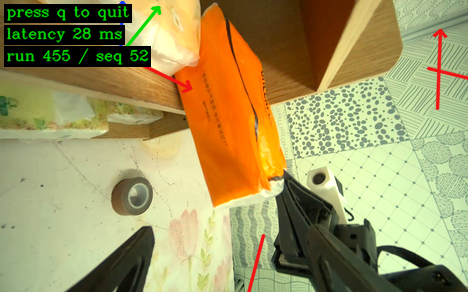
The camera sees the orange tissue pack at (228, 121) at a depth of 14.3 cm.
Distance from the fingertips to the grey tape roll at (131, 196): 23.2 cm.
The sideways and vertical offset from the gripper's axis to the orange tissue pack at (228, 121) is 0.2 cm left and 3.9 cm up.
